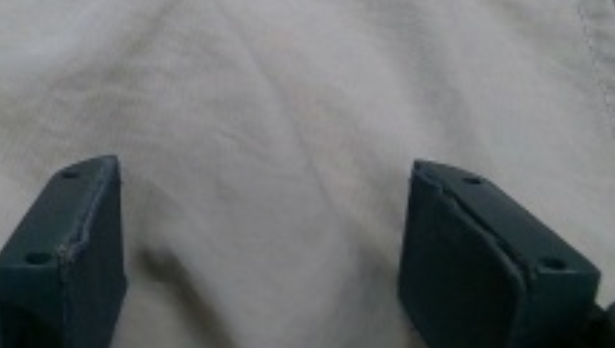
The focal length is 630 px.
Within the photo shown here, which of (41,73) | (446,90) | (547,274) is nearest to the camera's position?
(547,274)

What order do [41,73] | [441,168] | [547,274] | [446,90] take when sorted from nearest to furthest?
[547,274]
[441,168]
[41,73]
[446,90]

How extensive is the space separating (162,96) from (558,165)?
83 mm

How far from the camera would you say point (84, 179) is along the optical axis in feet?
0.286

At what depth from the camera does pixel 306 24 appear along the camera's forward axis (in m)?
0.147

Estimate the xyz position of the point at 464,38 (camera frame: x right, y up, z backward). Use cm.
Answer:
(3.5, 3.1, -15.0)

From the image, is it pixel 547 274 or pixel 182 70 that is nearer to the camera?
pixel 547 274

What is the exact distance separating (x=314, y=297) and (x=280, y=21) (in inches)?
2.73

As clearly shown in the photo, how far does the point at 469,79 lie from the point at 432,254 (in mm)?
63

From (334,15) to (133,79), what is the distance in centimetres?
5.1

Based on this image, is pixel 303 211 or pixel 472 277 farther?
pixel 303 211

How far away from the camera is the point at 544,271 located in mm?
72

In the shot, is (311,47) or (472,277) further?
(311,47)

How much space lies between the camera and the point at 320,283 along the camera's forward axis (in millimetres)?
108

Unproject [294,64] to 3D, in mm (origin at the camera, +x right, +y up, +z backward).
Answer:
(-3, 24, -139)

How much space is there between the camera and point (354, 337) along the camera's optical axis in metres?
0.105

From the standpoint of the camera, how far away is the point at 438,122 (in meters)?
0.136

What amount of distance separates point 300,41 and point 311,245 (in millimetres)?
53

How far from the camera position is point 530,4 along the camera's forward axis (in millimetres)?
163

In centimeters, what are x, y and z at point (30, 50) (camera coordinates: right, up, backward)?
(-5.9, 2.6, -12.6)

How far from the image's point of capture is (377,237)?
119mm

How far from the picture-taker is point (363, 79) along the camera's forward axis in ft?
0.456

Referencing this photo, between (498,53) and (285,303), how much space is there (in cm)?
8.2
